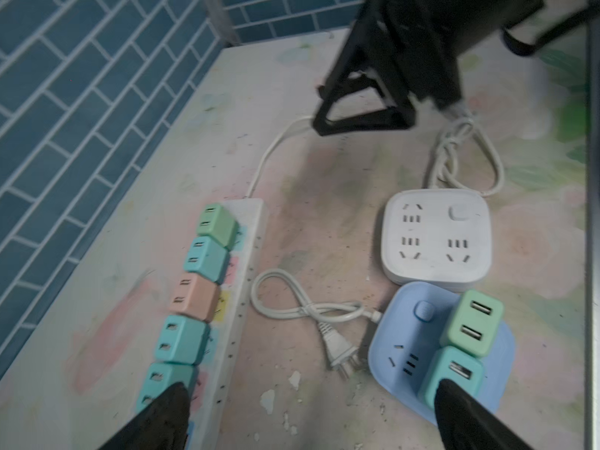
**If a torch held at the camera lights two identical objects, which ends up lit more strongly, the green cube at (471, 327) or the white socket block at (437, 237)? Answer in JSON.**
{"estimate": "the green cube"}

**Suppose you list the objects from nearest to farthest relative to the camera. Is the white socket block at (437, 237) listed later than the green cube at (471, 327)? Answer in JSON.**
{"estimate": "yes"}

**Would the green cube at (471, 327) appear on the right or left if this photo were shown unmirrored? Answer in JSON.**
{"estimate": "right"}

